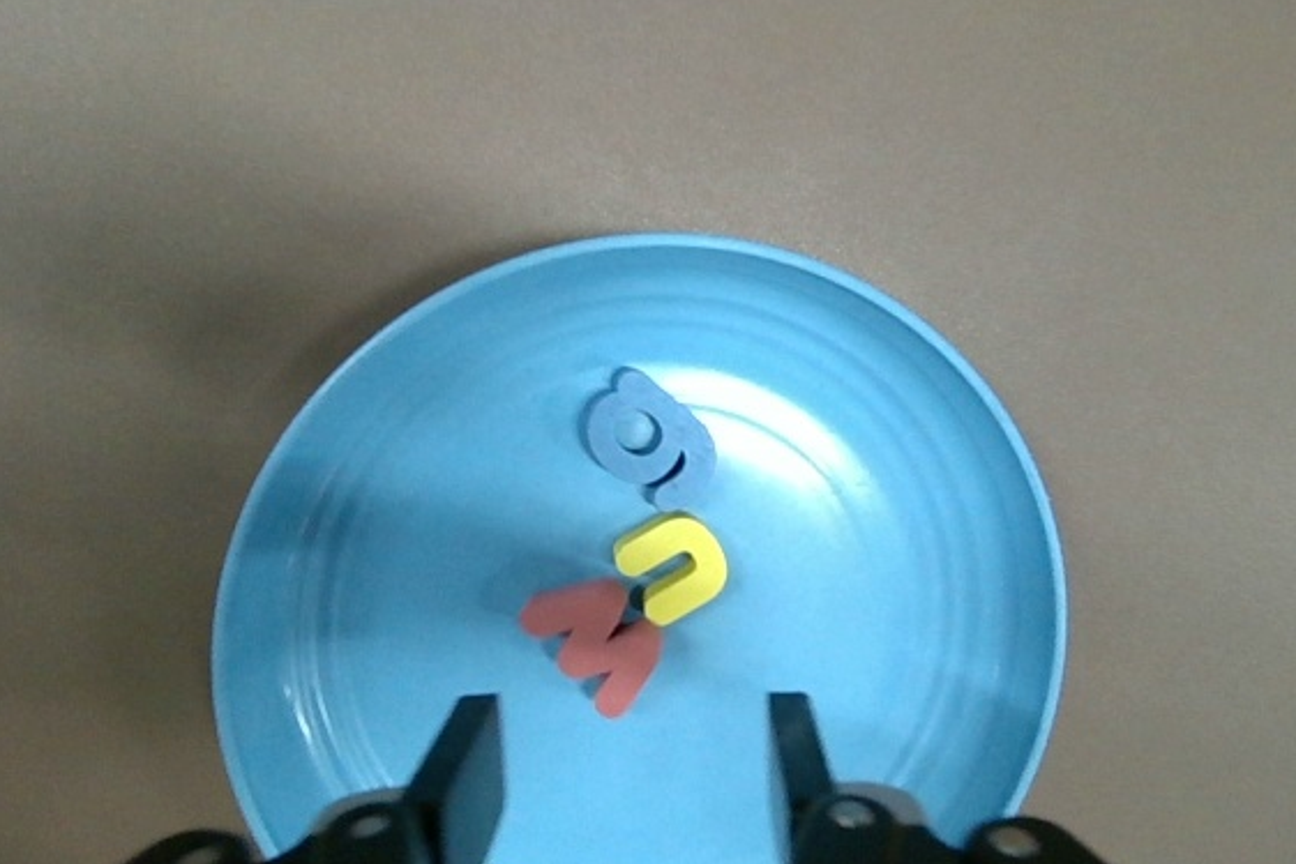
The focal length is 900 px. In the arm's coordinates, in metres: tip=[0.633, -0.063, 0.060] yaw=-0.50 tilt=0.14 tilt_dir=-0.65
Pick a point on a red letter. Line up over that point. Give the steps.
Red letter: pixel (593, 641)
Going straight down, the gripper lands at: (615, 627)
Offset right in the picture: about -0.005 m
Offset up in the picture: about -0.003 m
Picture right, in the arm's axes = (cos(yaw), sin(yaw)) = (cos(-0.50), sin(-0.50)) = (0.878, -0.479)
Picture up, in the arm's axes = (-sin(yaw), cos(yaw)) = (0.479, 0.878)
Move = offset right * picture right + offset up * picture up = -0.005 * (0.878, -0.479) + (-0.003) * (0.479, 0.878) = (-0.006, 0.000) m
Goal = tip + move = (0.633, -0.063) + (-0.006, 0.000) = (0.627, -0.063) m
Distance to move = sqrt((-0.006)^2 + 0.000^2) = 0.006 m
Lined up before the move (within 0.02 m)? 0.006 < 0.02, so yes
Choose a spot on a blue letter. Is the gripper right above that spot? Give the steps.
Blue letter: pixel (649, 436)
Going straight down, the gripper lands at: (615, 627)
Offset right in the picture: about 0.010 m
Offset up in the picture: about 0.046 m
Picture right, in the arm's axes = (cos(yaw), sin(yaw)) = (cos(-0.50), sin(-0.50)) = (0.878, -0.479)
Picture up, in the arm's axes = (-sin(yaw), cos(yaw)) = (0.479, 0.878)
Move = offset right * picture right + offset up * picture up = 0.010 * (0.878, -0.479) + 0.046 * (0.479, 0.878) = (0.031, 0.036) m
Goal = tip + move = (0.633, -0.063) + (0.031, 0.036) = (0.664, -0.027) m
Distance to move = sqrt(0.031^2 + 0.036^2) = 0.048 m
Lined up (within 0.02 m)? 0.048 >= 0.02, so no
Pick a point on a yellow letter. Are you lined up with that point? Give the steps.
Yellow letter: pixel (706, 567)
Going straight down, the gripper lands at: (615, 627)
Offset right in the picture: about 0.023 m
Offset up in the picture: about 0.015 m
Picture right, in the arm's axes = (cos(yaw), sin(yaw)) = (cos(-0.50), sin(-0.50)) = (0.878, -0.479)
Picture up, in the arm's axes = (-sin(yaw), cos(yaw)) = (0.479, 0.878)
Move = offset right * picture right + offset up * picture up = 0.023 * (0.878, -0.479) + 0.015 * (0.479, 0.878) = (0.027, 0.002) m
Goal = tip + move = (0.633, -0.063) + (0.027, 0.002) = (0.660, -0.061) m
Distance to move = sqrt(0.027^2 + 0.002^2) = 0.027 m
Lined up (within 0.02 m)? 0.027 >= 0.02, so no
